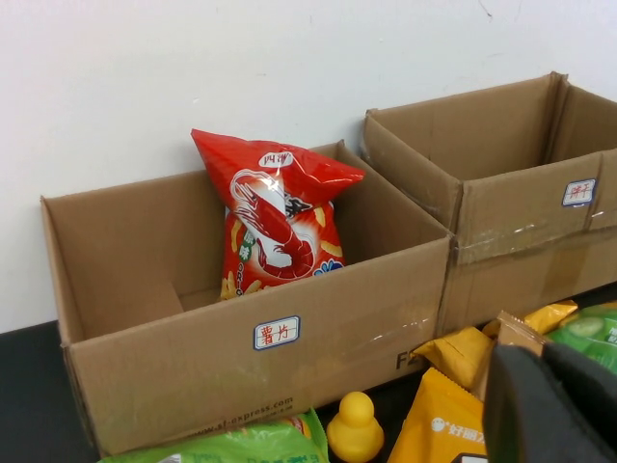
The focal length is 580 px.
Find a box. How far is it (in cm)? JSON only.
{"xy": [168, 362], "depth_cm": 39.6}
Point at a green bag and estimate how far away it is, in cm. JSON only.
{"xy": [294, 439], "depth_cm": 43.0}
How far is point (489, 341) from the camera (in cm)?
55.9
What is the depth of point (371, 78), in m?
0.643
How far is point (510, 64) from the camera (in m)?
0.715
